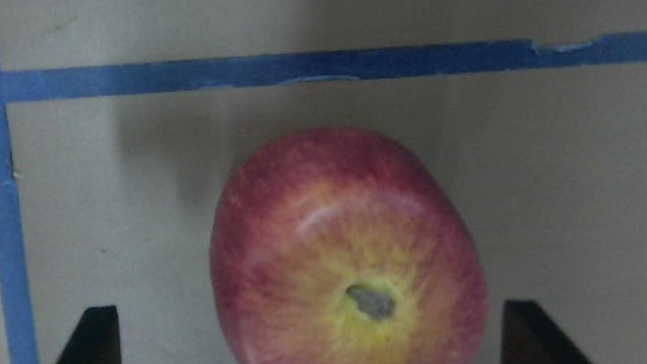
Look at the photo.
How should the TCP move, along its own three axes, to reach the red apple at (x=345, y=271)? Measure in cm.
0.9 right, 1.6 up, 0.9 back
